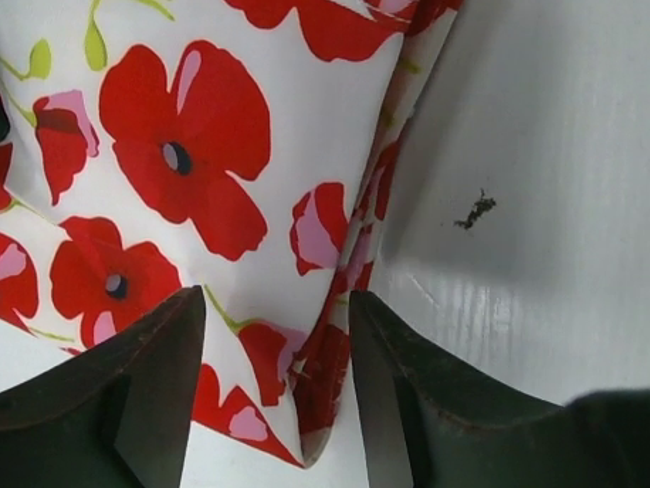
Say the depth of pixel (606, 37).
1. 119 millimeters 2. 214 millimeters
1
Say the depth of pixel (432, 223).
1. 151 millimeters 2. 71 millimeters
1
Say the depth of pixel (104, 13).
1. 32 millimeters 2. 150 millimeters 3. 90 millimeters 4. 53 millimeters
2
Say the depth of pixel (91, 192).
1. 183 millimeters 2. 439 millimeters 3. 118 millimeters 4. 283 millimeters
1
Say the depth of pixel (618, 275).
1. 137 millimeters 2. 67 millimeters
1
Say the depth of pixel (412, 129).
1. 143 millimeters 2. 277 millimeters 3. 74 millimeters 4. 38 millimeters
1
